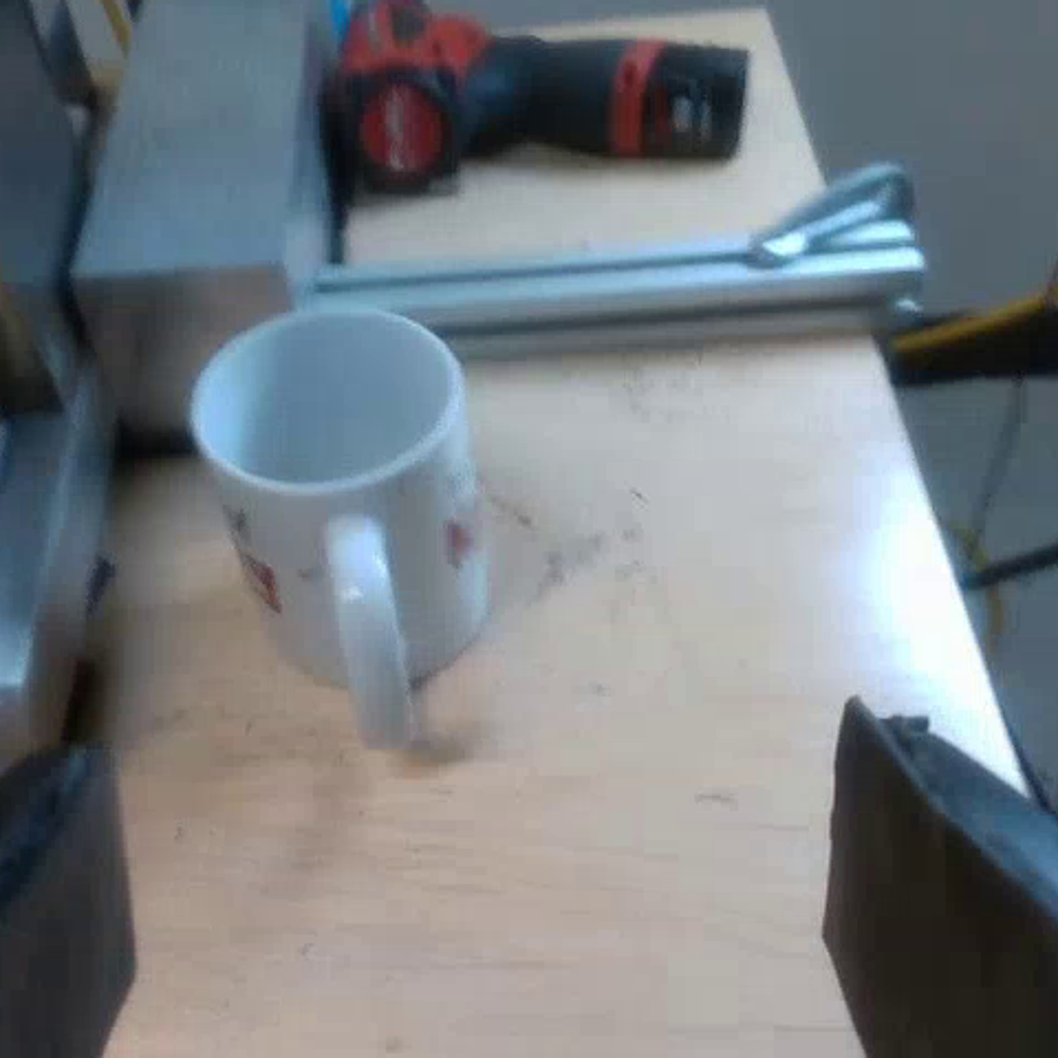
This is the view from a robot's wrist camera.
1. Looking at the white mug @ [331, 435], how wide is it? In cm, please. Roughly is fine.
Around 8cm across.
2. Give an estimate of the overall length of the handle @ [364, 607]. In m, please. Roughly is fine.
About 0.07m, I think.
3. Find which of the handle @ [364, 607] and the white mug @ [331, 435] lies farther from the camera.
the white mug
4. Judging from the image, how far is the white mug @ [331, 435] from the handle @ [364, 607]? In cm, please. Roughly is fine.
Close to 10cm.
